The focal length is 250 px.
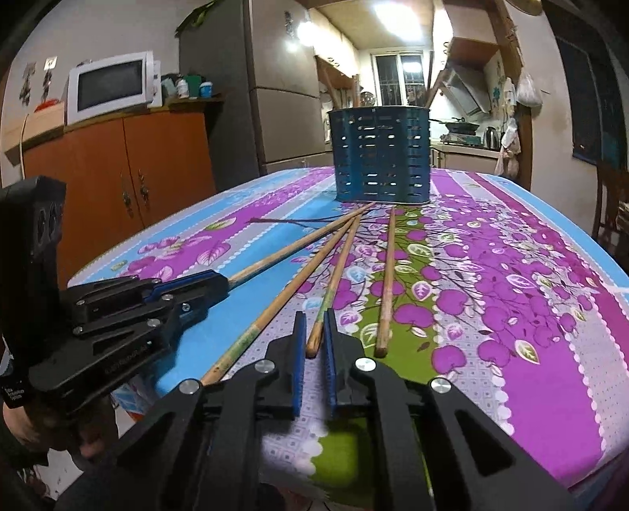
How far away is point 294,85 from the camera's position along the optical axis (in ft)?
3.31

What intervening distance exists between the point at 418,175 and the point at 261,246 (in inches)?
9.00

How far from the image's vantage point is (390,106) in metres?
0.26

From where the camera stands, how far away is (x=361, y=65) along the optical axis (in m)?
2.75

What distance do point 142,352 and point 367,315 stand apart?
0.12m

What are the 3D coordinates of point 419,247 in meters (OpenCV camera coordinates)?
(0.095, -0.008, 0.205)

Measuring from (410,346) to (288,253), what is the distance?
0.443 feet

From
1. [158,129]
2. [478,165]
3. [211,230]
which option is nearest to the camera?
[211,230]

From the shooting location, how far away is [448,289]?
0.478 ft

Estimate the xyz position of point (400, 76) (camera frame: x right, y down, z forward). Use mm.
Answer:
(1268, -2653, 2713)

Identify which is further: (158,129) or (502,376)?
(158,129)

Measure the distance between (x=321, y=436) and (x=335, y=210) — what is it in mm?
284

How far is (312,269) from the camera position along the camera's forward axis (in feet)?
0.61

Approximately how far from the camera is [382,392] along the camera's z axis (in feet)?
0.20

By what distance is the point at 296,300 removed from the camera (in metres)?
0.16

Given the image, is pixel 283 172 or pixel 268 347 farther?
pixel 283 172

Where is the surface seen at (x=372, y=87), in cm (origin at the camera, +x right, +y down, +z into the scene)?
(85.3, -247.5, 290.1)

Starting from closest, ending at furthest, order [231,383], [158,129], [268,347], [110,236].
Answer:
[231,383] → [268,347] → [110,236] → [158,129]

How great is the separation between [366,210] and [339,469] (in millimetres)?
291

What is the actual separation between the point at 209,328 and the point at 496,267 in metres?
0.22

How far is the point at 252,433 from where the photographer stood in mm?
49

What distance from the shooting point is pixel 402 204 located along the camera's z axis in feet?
1.06

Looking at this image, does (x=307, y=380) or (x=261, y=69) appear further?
(x=261, y=69)
